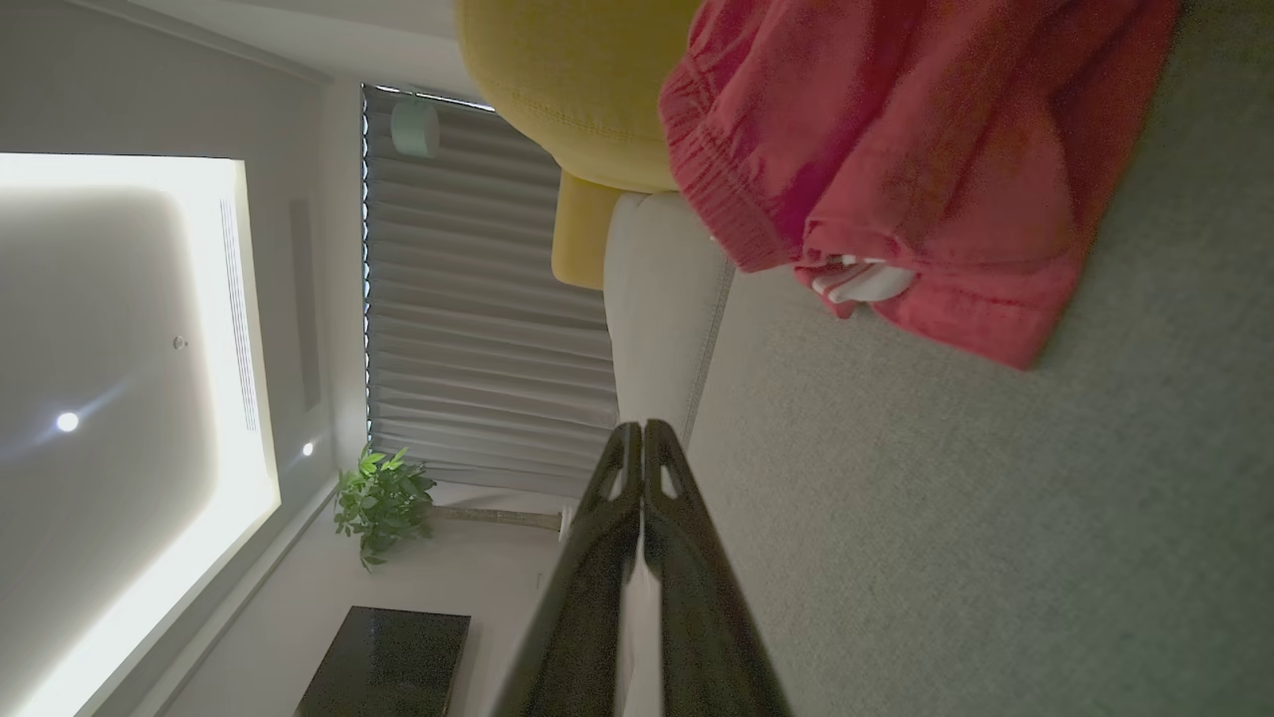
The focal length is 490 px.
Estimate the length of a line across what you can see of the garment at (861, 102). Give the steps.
Physical size: about 13.0 cm
Edge pixels: (689, 42), (1113, 190)
Size in the image = sqrt((1113 - 689)^2 + (190 - 42)^2) = 449 px
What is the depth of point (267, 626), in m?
2.829
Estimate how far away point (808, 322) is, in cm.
26.1
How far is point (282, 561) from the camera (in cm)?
330.4
